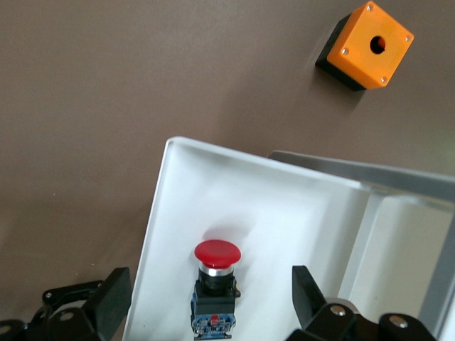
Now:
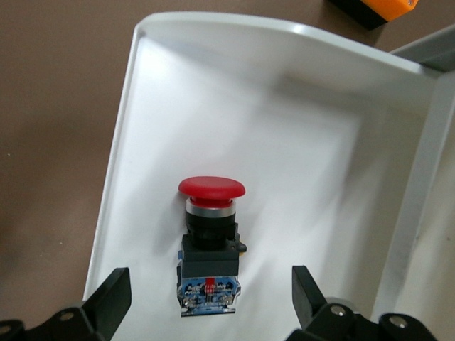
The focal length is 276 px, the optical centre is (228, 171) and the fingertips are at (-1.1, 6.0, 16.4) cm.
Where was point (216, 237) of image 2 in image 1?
[219, 288]
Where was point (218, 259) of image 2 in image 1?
[220, 302]
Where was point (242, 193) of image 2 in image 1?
[239, 258]
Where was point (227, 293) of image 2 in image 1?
[226, 324]
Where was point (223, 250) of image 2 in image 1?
[224, 296]
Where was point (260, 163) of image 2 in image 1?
[253, 230]
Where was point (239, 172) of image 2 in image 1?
[238, 236]
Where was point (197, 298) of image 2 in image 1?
[205, 328]
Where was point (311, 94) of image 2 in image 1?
[292, 181]
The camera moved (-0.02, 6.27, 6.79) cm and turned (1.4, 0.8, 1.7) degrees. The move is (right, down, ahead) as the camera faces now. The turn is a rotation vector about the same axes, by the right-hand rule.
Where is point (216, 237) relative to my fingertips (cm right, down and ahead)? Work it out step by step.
Match in image 1: (219, 288)
Lens distortion: small
With the camera's turn undone = (219, 288) rotated by (-1.4, -0.8, -1.7) degrees = (219, 296)
Shift in y = 296 - 237 = 59 px
Pixels from centre = 296 - 171 = 125 px
Depth = (focal length * move down - pixels from centre * move ahead) / shift = (276 * 6.27 - 125 * 6.79) / 59 = (1730.52 - 848.75) / 59 = 881.77 / 59 = 14.9 cm
Right of the camera = (x - centre x) * depth / focal length = (216 - 228) * 14.9 / 276 = -0.6 cm
Down from the camera = (y - centre y) * depth / focal length = (237 - 171) * 14.9 / 276 = 3.6 cm
Offset = (right, down, depth) - fingertips = (-0.6, 3.6, 14.9) - (-1.1, 6.0, 16.4) = (0.5, -2.4, -1.5) cm
Between the fingers? no
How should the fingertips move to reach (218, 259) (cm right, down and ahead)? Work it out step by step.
Match in image 1: (220, 302)
Lens distortion: small
With the camera's turn undone = (220, 302) rotated by (-1.4, -0.8, -1.7) degrees = (220, 311)
Shift in y = 311 - 259 = 52 px
Pixels from centre = 311 - 171 = 140 px
Depth = (focal length * move down - pixels from centre * move ahead) / shift = (276 * 6.27 - 140 * 6.79) / 52 = (1730.52 - 950.6) / 52 = 779.92 / 52 = 15.0 cm
Right of the camera = (x - centre x) * depth / focal length = (218 - 228) * 15.0 / 276 = -0.5 cm
Down from the camera = (y - centre y) * depth / focal length = (259 - 171) * 15.0 / 276 = 4.8 cm
Offset = (right, down, depth) - fingertips = (-0.5, 4.8, 15.0) - (-1.1, 6.0, 16.4) = (0.6, -1.2, -1.4) cm
Between the fingers? maybe
